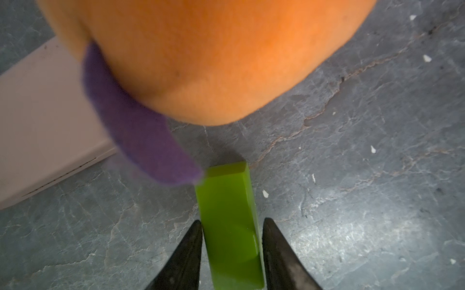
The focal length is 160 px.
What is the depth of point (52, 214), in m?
0.137
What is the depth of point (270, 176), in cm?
11.1
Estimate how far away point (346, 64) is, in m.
0.101
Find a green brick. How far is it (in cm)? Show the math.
Location: (225, 193)
Endpoints: (204, 233), (257, 223)
Apparent span = √((257 - 204)² + (233 - 223)²) = 54 px
Actual span ≈ 2.9 cm
Distance from the camera = focal length × actual span / apparent span = 160 × 2.9 / 54 = 8.6 cm
